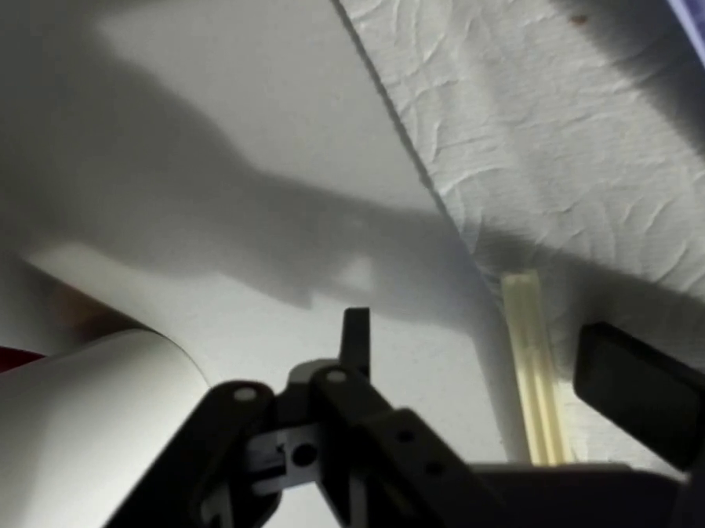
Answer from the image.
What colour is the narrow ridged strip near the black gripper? The narrow strip is pale yellow.
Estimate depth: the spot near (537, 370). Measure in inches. 6.5 inches
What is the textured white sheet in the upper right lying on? A smooth, pale surface
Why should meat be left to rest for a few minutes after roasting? Resting helps the meat keep its juices when it is cut.
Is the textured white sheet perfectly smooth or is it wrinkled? The sheet is wrinkled, with many small curved creases.
